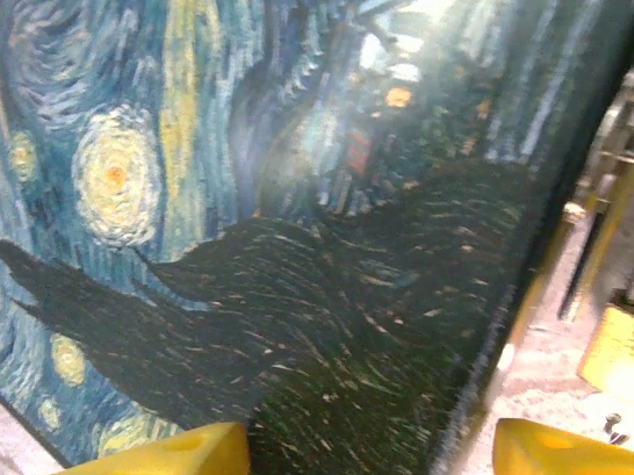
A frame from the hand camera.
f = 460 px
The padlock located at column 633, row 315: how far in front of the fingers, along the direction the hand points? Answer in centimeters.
2.1 centimeters

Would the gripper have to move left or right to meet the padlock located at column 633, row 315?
Right

